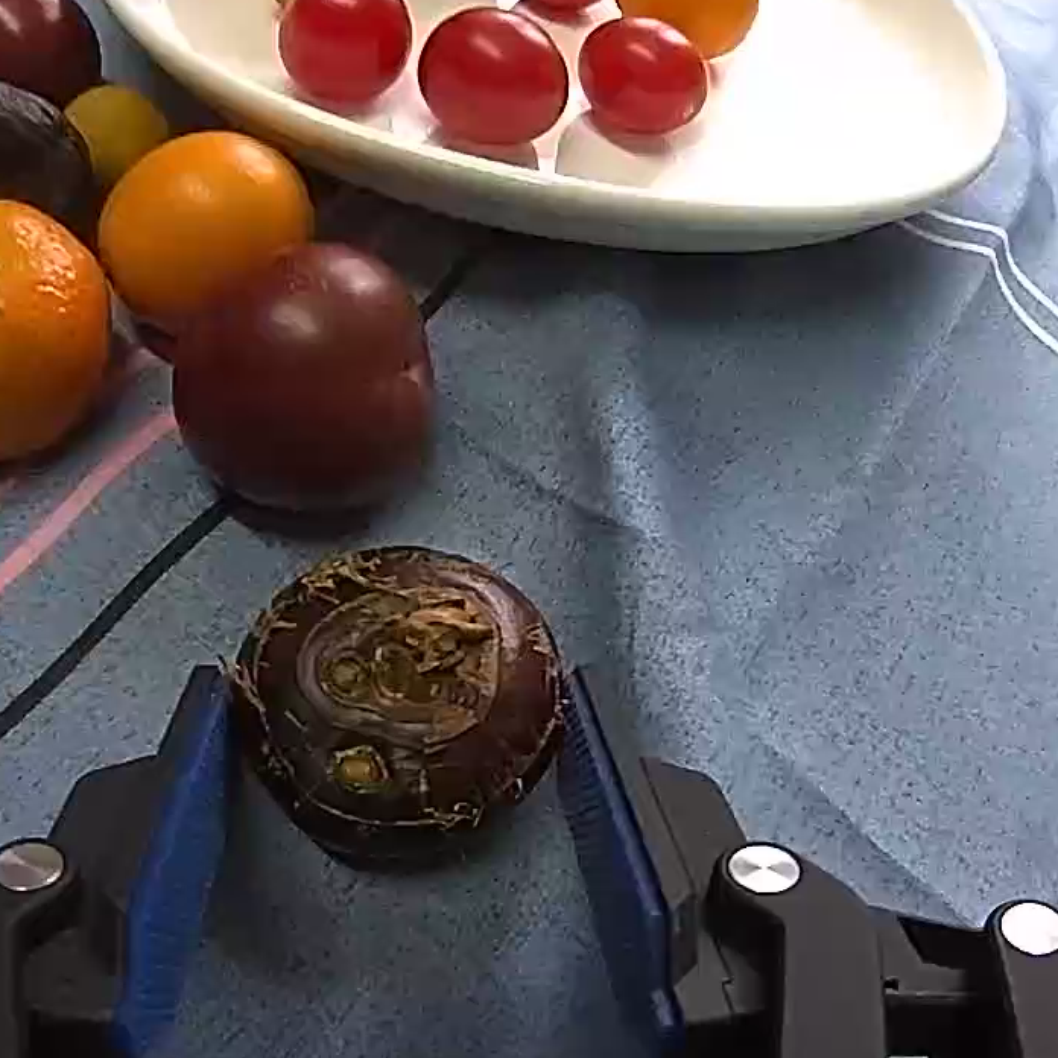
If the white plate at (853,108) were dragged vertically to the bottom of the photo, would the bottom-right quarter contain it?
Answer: yes
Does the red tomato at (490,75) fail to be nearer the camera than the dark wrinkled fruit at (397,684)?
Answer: yes
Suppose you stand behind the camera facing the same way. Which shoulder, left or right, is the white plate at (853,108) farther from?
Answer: left
